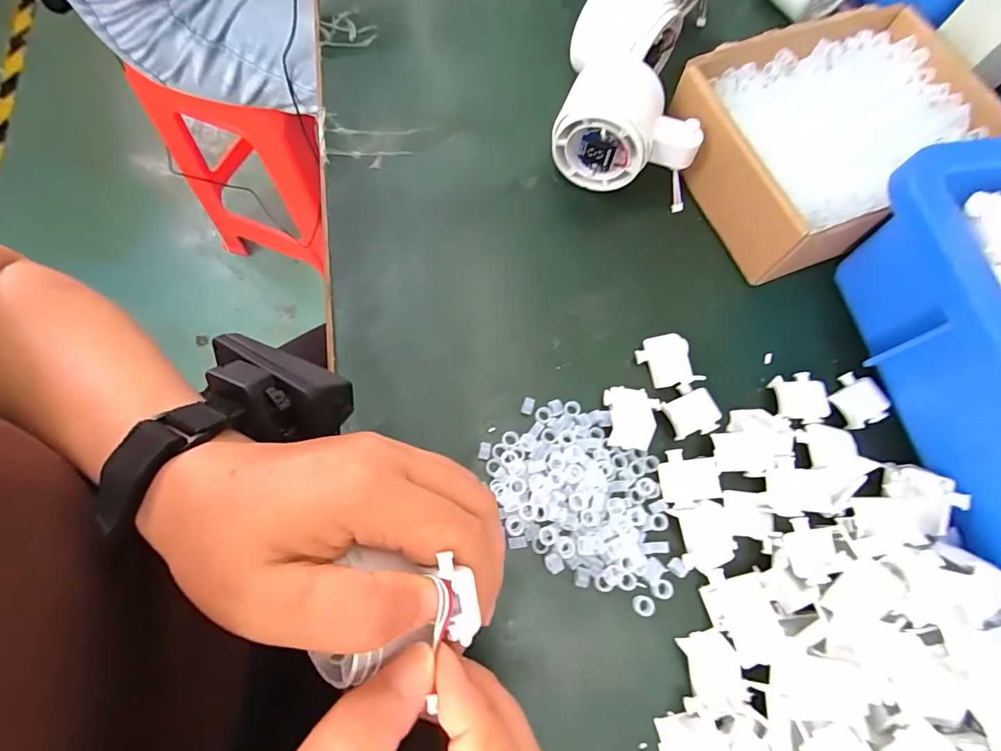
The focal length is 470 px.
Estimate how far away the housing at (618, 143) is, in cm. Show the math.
Opposite edges: (560, 109), (698, 150)
Physical span ≈ 8.9 cm
Span in the image = √((698 - 560)² + (150 - 109)²) = 144 px
Depth = focal length · physical span / span in the image = 470 · 8.9 / 144 = 29.0 cm
